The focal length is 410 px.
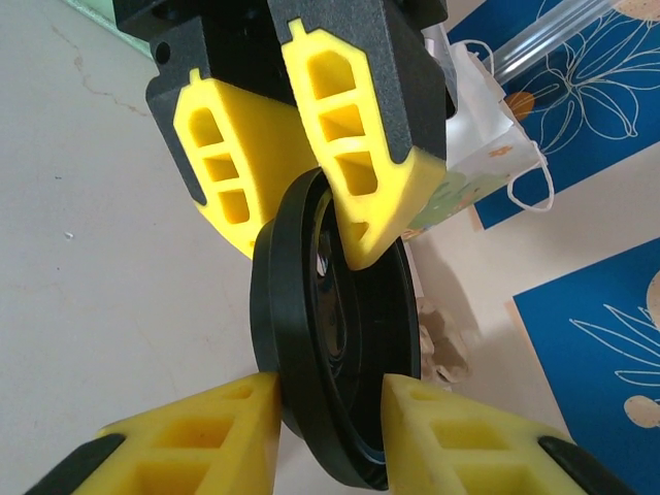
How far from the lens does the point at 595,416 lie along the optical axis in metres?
0.51

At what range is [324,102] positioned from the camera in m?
0.09

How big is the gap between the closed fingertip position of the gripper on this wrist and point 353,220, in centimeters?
4.2

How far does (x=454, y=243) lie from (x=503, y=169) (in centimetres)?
25.2

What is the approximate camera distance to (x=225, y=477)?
2.11 inches

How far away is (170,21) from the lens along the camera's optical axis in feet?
0.36

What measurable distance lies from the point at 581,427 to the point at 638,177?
13.51 inches

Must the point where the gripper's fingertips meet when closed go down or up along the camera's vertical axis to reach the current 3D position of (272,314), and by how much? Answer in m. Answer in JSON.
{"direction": "up", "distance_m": 0.020}

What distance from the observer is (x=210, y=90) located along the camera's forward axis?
10.6cm

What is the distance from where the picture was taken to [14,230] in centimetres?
26.6

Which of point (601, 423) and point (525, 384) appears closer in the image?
point (601, 423)

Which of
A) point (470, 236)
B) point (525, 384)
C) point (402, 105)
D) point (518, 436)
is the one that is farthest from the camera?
point (470, 236)

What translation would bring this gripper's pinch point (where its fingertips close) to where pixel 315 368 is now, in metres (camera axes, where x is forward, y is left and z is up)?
(-0.016, 0.004, 0.010)

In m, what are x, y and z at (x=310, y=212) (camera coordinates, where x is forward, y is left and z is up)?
(0.091, 0.004, 0.008)

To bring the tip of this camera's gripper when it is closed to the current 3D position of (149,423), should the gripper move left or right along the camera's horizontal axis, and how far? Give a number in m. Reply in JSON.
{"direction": "left", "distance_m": 0.031}

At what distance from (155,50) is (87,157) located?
0.878 ft

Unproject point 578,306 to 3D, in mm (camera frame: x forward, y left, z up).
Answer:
(557, -347, -82)

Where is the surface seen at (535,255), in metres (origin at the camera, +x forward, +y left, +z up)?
(0.615, -0.317, -0.012)

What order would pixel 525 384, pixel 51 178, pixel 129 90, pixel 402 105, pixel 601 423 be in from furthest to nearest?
pixel 525 384 > pixel 601 423 > pixel 129 90 > pixel 51 178 > pixel 402 105

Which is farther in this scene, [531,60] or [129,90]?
[531,60]

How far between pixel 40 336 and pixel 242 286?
17.4 cm

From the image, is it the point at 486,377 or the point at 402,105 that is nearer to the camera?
the point at 402,105

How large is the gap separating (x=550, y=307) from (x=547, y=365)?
8.1 cm

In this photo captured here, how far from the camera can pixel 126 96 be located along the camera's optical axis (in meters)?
0.39

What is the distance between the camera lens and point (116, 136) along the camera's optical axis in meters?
0.36

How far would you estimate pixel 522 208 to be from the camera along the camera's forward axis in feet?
2.13

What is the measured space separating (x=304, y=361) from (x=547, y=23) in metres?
0.79
